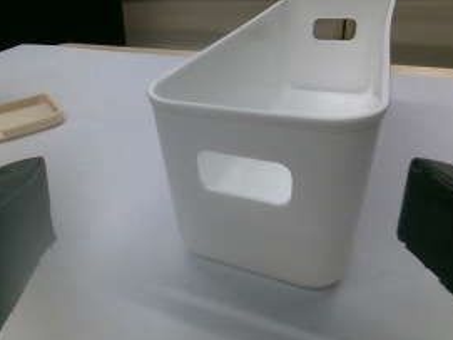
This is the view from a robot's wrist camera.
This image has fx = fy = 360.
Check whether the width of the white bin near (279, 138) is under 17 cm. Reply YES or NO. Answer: YES
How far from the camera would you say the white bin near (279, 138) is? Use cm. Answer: around 13.3 cm
